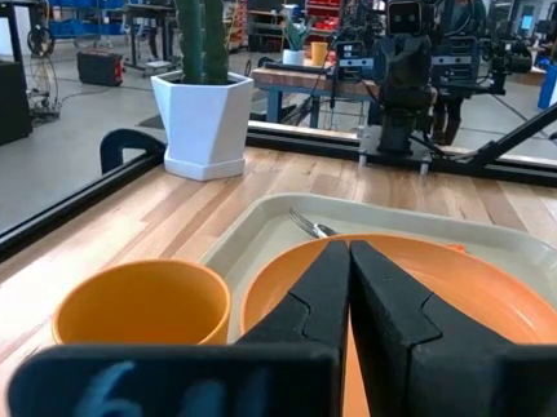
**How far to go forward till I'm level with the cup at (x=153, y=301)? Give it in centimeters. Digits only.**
9

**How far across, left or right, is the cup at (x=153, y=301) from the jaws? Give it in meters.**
left: 0.10

